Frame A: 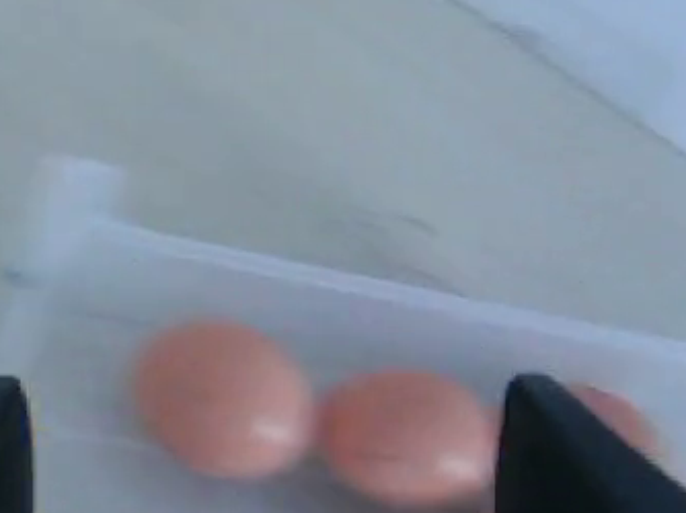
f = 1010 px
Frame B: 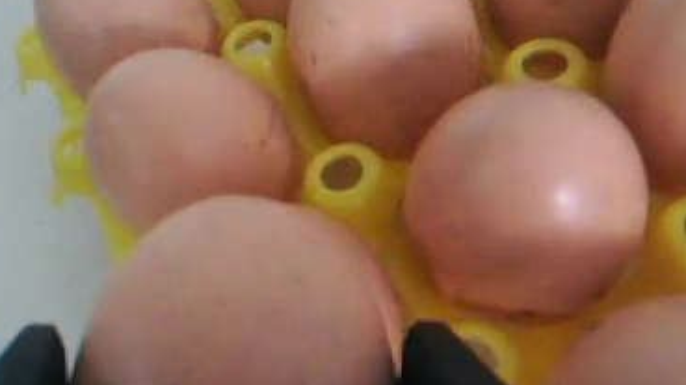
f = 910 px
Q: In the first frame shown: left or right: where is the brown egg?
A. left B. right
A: A. left
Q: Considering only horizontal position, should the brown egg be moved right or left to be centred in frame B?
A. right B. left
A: B. left
